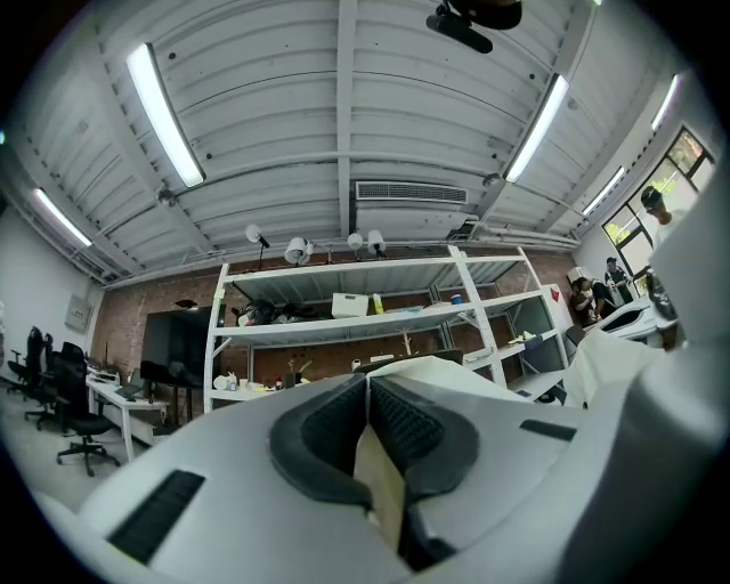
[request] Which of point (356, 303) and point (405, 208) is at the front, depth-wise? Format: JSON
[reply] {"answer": "point (356, 303)"}
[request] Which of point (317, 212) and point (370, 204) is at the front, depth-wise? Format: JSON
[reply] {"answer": "point (370, 204)"}
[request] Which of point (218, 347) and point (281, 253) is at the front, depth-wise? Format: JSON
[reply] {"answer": "point (218, 347)"}
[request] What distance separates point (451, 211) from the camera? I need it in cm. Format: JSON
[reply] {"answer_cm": 177}
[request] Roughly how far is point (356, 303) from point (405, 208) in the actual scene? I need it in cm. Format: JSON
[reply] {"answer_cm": 124}
